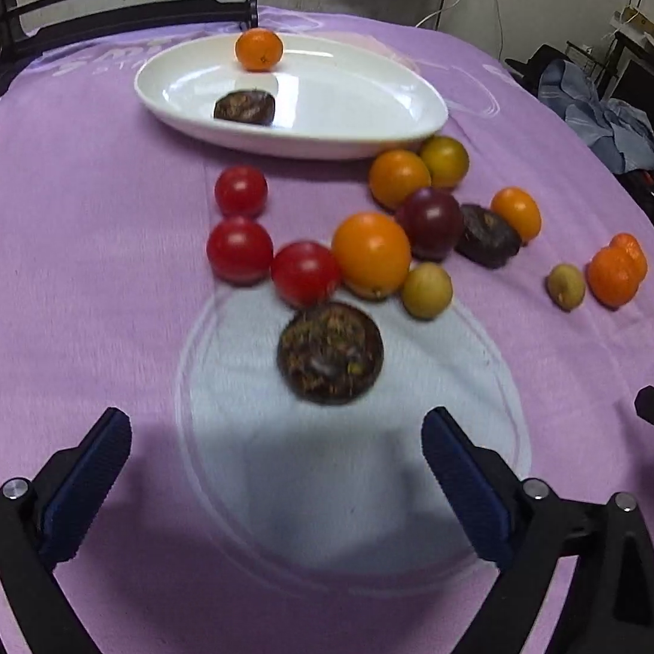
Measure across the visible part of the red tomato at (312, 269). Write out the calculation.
True span: about 2.7 cm
Edges: (276, 286), (335, 259)
Span in the image = sqrt((335 - 276)^2 + (286 - 259)^2) = 65 px
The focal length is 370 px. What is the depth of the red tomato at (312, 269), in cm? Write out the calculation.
Distance = focal length * true span / span in the image = 370 * 2.7 / 65 = 15.4 cm
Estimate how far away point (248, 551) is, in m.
0.109
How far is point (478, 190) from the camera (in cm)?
23.7
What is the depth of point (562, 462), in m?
0.128
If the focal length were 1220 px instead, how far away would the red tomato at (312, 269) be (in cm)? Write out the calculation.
Distance = focal length * true span / span in the image = 1220 * 2.7 / 65 = 50.7 cm
